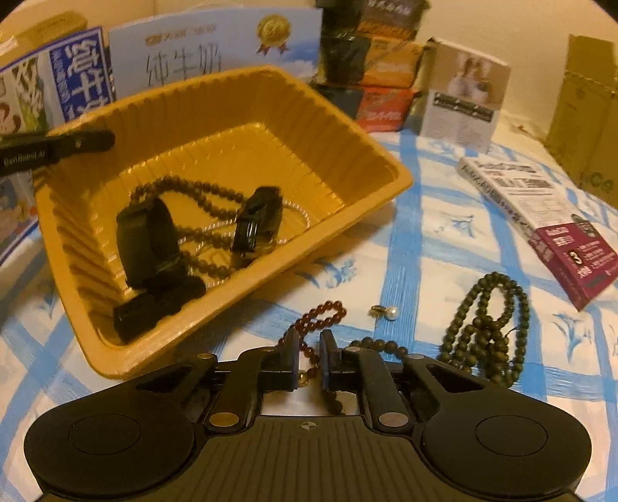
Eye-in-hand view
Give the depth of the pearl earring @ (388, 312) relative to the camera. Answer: Roughly 18.8 centimetres
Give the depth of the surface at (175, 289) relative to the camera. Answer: Roughly 16.3 centimetres
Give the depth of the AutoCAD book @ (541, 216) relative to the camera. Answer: Roughly 26.6 centimetres
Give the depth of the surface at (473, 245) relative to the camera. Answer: Roughly 24.8 centimetres
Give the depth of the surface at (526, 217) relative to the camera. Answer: Roughly 26.0 centimetres
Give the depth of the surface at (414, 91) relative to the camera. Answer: Roughly 40.2 centimetres
